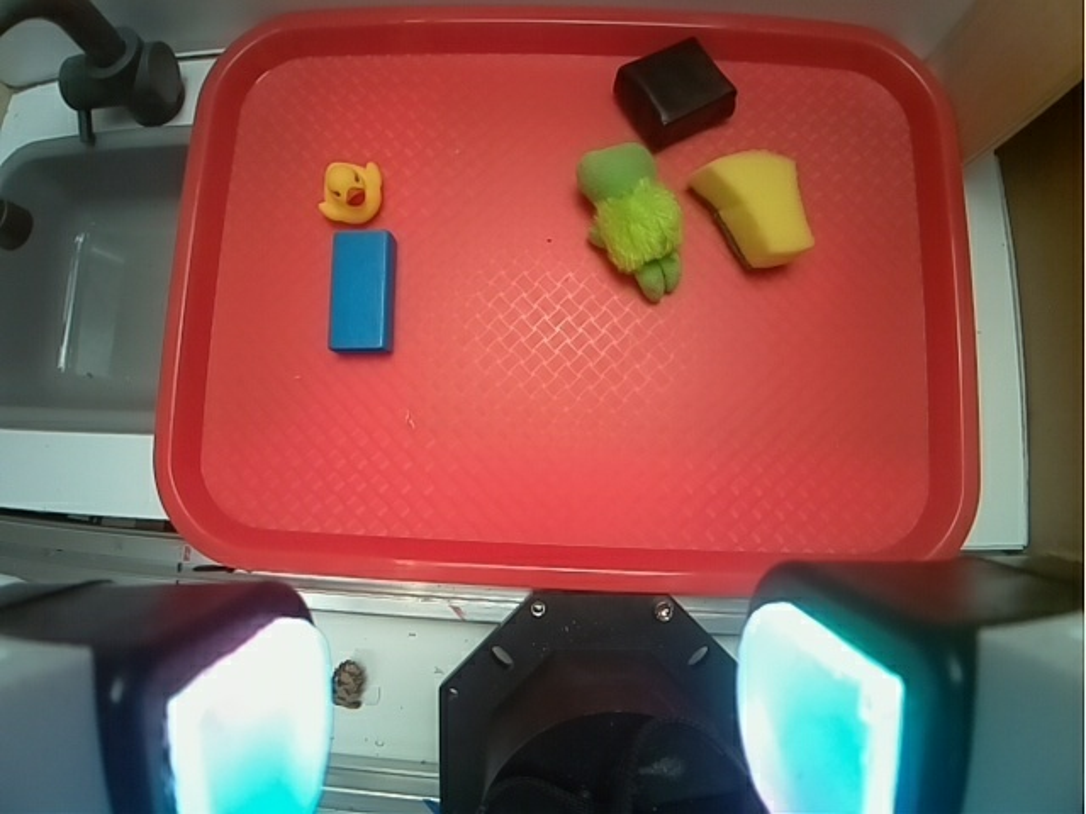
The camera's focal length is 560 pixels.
(1) Give your best guess for how wide the black block near (674, 92) is. Measure in centimeters. Return JSON.
Solution: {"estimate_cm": 5.3}
(2) Taking depth into account, what's the distance between the yellow sponge near (757, 207) and the grey sink near (77, 289), in centimeters? Return JSON.
Solution: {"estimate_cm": 37.9}
